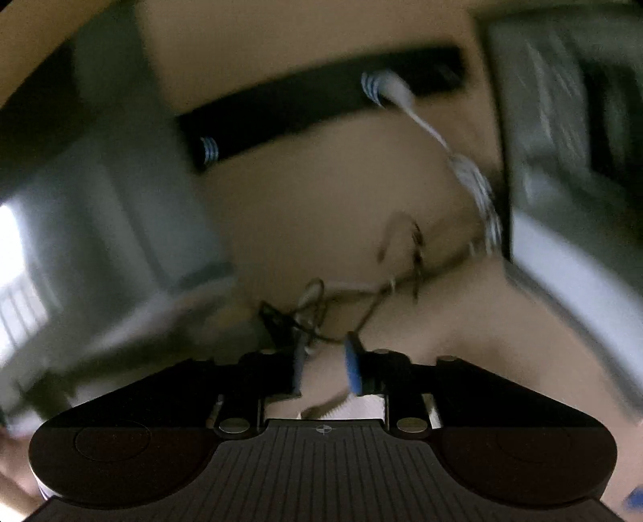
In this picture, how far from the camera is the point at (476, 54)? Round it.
33cm
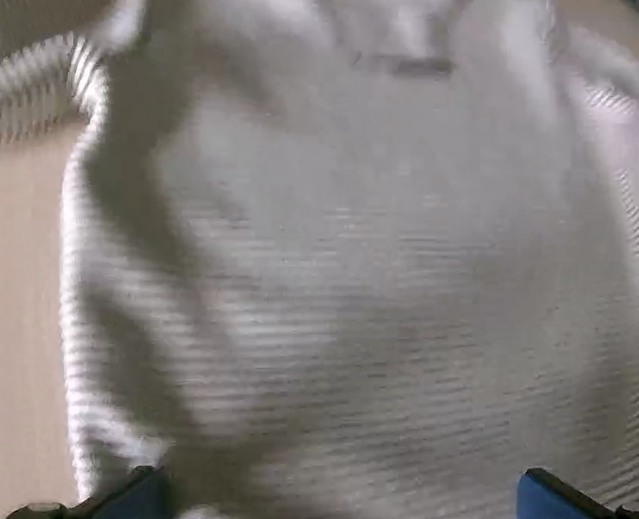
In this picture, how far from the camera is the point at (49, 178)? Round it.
19cm
